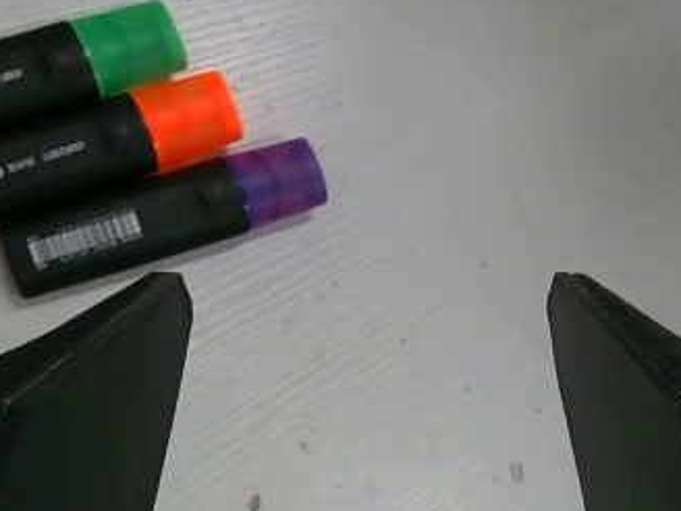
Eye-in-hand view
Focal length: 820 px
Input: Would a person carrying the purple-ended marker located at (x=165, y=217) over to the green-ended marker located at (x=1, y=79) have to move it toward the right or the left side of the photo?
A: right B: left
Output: B
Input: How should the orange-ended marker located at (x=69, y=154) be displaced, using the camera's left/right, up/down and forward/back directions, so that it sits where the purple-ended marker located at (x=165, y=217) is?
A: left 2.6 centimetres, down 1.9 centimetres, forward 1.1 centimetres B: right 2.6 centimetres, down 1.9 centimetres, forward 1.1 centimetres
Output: B
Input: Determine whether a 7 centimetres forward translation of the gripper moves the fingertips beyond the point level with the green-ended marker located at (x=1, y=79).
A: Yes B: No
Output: B
